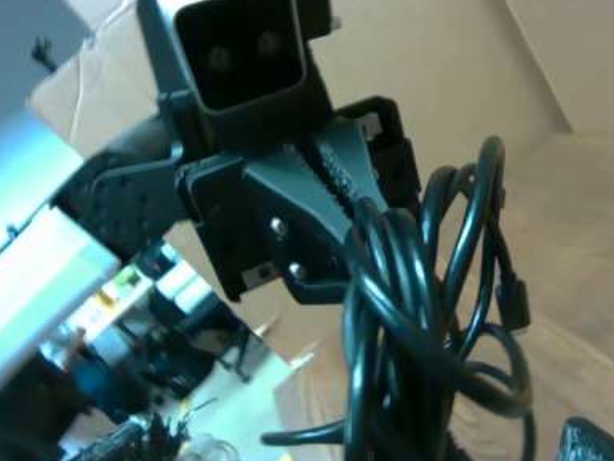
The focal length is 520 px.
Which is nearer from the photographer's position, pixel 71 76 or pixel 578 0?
pixel 578 0

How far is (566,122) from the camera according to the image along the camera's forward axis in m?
1.055

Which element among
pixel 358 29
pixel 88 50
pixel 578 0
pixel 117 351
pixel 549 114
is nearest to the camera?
pixel 578 0

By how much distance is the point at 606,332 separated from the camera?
57.6cm

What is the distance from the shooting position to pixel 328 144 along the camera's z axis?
20.4 centimetres

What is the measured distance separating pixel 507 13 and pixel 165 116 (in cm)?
94.3

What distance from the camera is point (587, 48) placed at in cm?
81.5

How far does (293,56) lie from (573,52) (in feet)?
2.739

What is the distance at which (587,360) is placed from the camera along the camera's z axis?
0.565 m

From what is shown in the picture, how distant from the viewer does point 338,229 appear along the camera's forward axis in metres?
0.171

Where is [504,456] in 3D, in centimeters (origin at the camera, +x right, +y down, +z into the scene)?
(22.0, 25.3, 54.7)

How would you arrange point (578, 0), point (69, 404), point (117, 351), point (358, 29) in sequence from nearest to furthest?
point (69, 404)
point (578, 0)
point (358, 29)
point (117, 351)

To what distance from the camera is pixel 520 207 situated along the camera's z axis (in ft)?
3.061

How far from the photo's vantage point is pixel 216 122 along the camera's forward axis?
208 millimetres

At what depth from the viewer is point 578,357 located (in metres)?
0.578

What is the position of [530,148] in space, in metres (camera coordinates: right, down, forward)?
(0.477, -0.177, 1.067)

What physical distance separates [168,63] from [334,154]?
0.390 feet

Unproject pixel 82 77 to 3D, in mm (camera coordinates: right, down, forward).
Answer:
(-369, -253, 925)

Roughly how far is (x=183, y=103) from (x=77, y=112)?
2.476ft

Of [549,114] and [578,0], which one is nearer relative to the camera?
[578,0]

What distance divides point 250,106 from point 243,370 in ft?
12.028

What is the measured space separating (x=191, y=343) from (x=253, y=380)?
2.092 ft

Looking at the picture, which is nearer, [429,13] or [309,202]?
[309,202]
